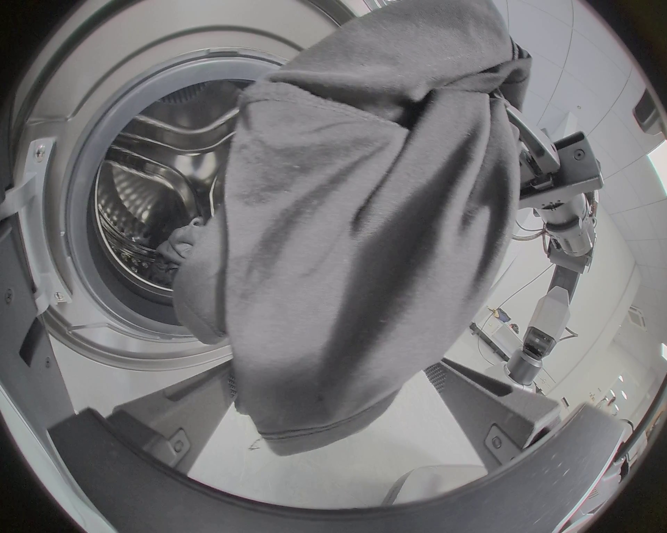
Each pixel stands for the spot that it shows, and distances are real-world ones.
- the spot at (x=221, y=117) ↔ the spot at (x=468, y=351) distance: 232.8 cm
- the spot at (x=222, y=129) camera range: 27.1 cm
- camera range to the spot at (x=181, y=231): 23.0 cm
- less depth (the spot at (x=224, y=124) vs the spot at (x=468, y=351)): the spot at (x=224, y=124)
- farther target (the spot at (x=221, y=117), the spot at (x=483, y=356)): the spot at (x=483, y=356)
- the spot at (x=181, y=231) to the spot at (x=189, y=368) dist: 21.8 cm
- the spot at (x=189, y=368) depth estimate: 21.5 cm
